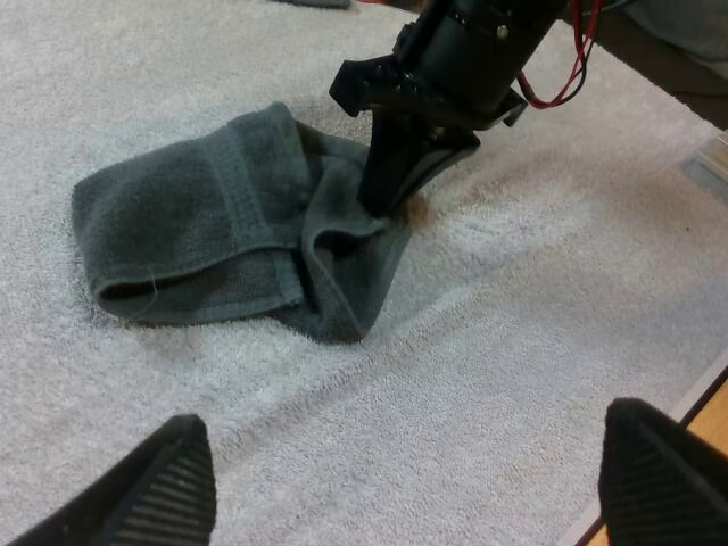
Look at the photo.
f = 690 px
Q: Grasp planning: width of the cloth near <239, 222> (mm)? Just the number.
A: 202
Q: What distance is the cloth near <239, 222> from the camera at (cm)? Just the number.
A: 40.2
